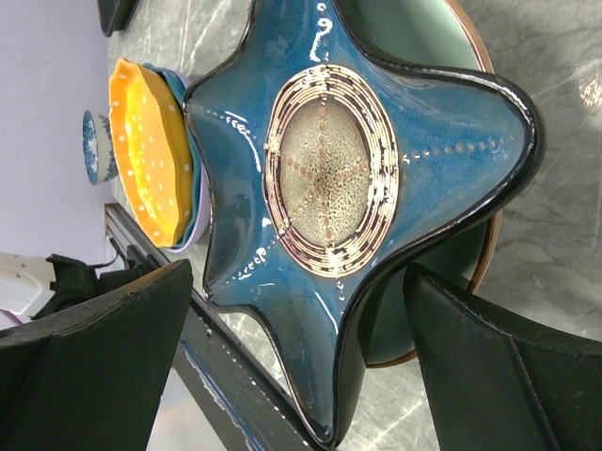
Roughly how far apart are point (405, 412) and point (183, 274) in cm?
15.8

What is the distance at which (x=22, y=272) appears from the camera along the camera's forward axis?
441mm

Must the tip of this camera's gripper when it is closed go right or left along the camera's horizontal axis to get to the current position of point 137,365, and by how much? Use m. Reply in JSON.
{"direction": "left", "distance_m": 0.043}

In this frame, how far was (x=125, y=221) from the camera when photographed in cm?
68.5

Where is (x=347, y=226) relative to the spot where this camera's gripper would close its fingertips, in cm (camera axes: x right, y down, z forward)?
(2.4, -1.7, 2.6)

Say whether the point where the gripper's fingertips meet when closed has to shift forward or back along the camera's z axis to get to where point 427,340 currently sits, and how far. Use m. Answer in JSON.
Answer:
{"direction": "back", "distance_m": 0.031}

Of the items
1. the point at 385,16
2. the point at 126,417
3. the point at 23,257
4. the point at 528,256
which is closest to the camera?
the point at 126,417

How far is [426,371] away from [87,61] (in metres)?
0.800

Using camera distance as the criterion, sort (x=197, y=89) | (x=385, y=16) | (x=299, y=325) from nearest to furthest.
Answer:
(x=385, y=16), (x=299, y=325), (x=197, y=89)

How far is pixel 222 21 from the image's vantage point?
33.8 centimetres

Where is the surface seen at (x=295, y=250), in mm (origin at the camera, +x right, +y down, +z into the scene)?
(-7, 15, 211)

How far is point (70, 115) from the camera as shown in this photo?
27.27 inches

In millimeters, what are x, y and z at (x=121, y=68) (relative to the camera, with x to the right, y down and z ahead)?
(-188, -157, 369)

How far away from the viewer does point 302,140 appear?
19.7cm

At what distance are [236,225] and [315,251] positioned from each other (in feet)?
0.204

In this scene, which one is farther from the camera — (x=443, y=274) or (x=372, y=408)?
(x=372, y=408)

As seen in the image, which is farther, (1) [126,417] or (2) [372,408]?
(2) [372,408]

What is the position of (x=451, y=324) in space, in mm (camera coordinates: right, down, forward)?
(38, 27, 98)

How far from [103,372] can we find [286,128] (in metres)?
0.152

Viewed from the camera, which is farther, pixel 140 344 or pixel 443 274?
pixel 443 274

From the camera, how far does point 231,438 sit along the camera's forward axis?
398 millimetres

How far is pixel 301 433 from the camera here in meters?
0.302

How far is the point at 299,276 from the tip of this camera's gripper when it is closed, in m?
0.060

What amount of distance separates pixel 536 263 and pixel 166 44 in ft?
1.509

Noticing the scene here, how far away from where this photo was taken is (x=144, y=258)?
60.5 cm

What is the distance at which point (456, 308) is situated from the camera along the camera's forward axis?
95 mm

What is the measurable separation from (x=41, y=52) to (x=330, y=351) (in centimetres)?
76.0
